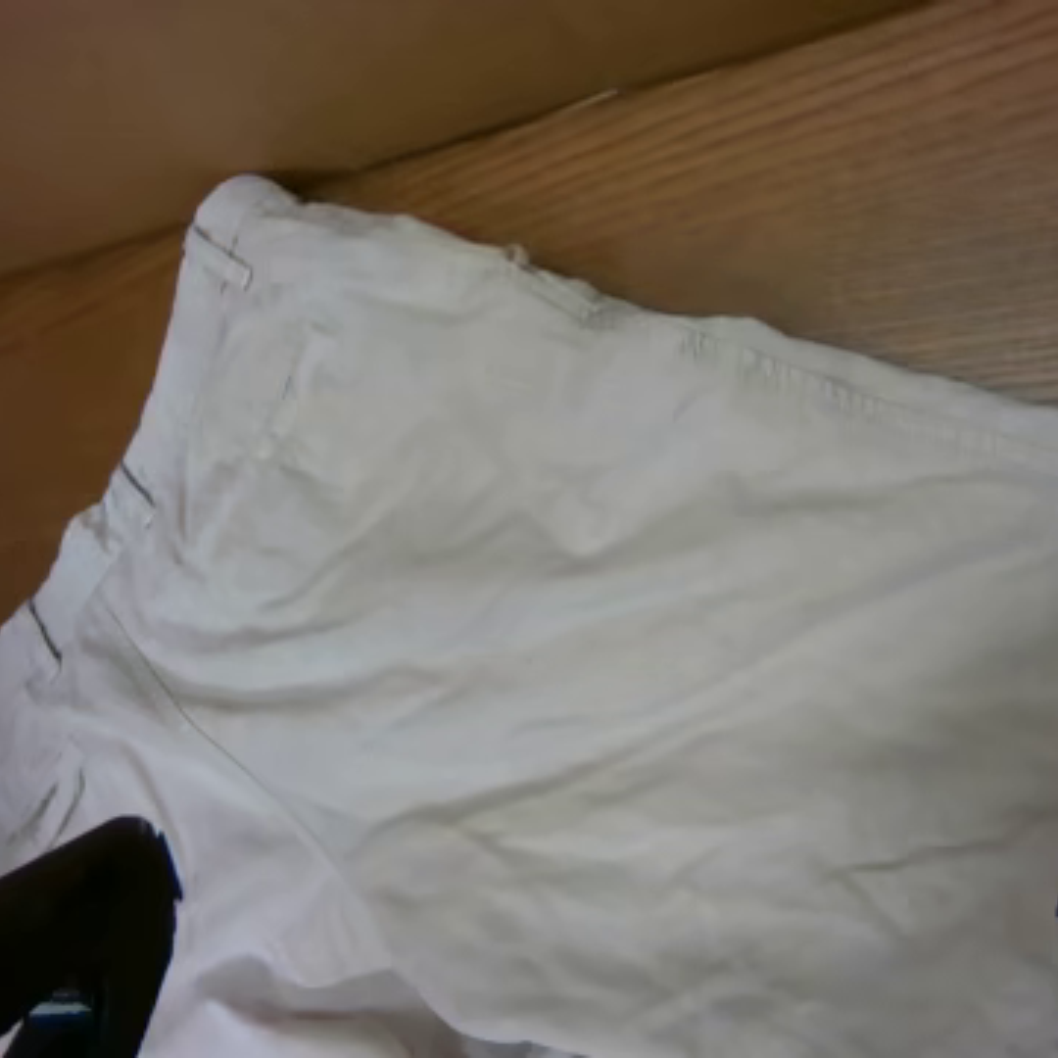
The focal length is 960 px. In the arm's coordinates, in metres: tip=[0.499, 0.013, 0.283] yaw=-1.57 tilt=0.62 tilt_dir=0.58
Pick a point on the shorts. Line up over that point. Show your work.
Shorts: at (656, 648)
Where the gripper would land: (896, 676)
Error right in the picture ≈ -0.097 m
Error up in the picture ≈ 0.008 m
Picture right, in the arm's axes = (cos(yaw), sin(yaw)) = (cos(-1.57), sin(-1.57)) = (0.001, -1.000)
Picture up, in the arm's axes = (-sin(yaw), cos(yaw)) = (1.000, 0.001)
Move = error right · picture right + error up · picture up = -0.097 · (0.001, -1.000) + 0.008 · (1.000, 0.001) = (0.008, 0.097) m
Target = tip + move = (0.499, 0.013) + (0.008, 0.097) = (0.507, 0.110) m
Length of the move = √(0.008² + 0.097²) = 0.097 m
Lined up to begin with (within 0.02 m)? 0.097 ≥ 0.02, so no
